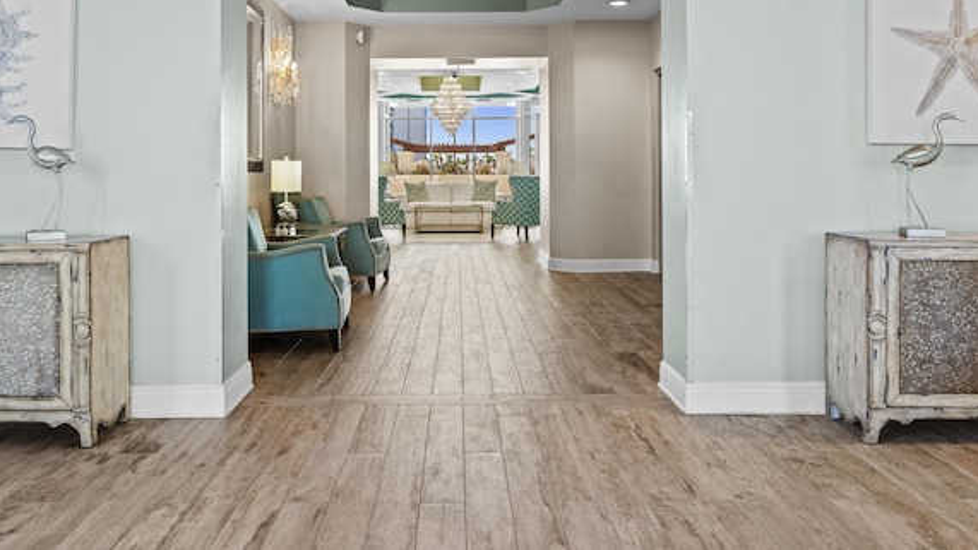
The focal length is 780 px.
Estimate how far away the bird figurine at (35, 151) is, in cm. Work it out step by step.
Edges: (8, 119), (62, 169)
Actual size ≈ 29.5 cm
Apparent size = √((62 - 8)² + (169 - 119)²) = 74 px
Depth = focal length · actual size / apparent size = 780 · 29.5 / 74 = 310.9 cm
